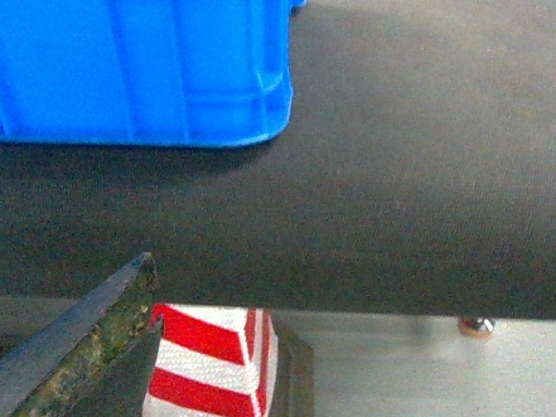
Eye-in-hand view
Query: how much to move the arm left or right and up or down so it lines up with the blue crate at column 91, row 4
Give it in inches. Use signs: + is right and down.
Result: [-4.5, -0.6]
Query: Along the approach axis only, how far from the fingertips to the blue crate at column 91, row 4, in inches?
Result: 5.9
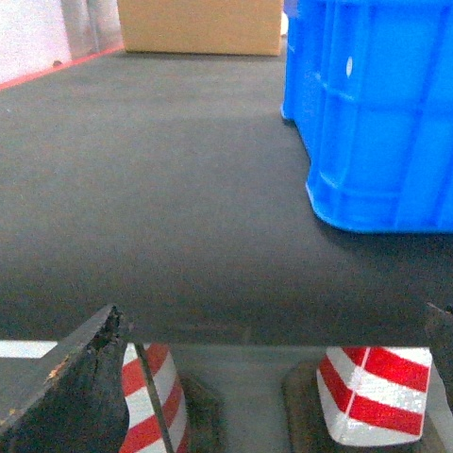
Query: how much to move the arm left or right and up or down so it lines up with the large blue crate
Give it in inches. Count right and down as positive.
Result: [3.3, -1.1]
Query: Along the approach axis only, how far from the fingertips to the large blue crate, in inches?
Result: 5.8
